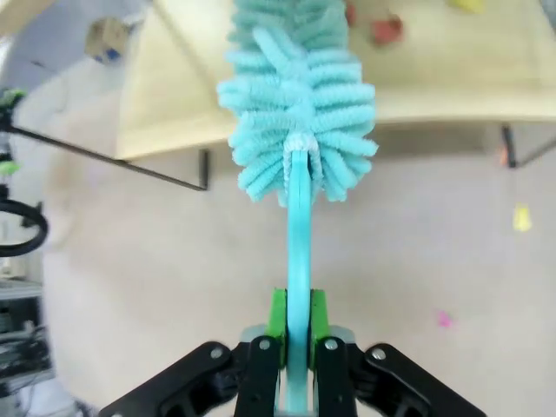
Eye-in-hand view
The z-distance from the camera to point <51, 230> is 20.0 inches.
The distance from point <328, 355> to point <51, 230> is 24.3 inches.
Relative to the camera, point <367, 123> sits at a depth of 5.1 inches.
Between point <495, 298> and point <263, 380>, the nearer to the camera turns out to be point <263, 380>.
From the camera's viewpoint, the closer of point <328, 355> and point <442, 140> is point <328, 355>.
